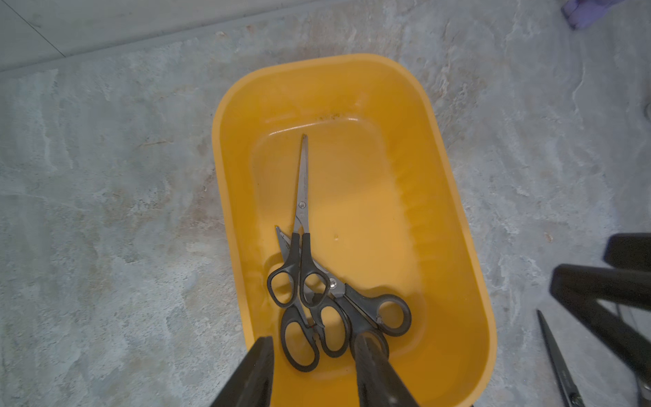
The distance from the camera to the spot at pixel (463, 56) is 26.7 centimeters.
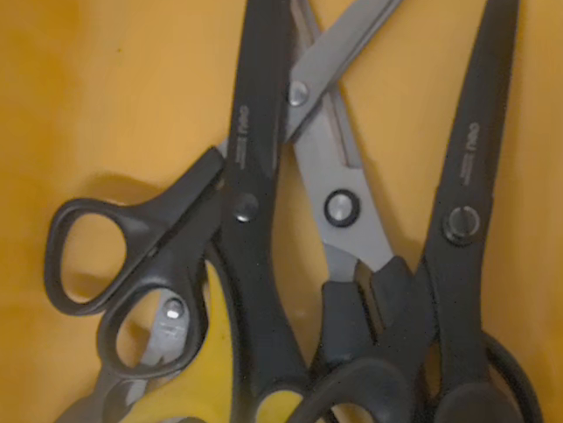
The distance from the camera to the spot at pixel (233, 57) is 18.4 centimeters.
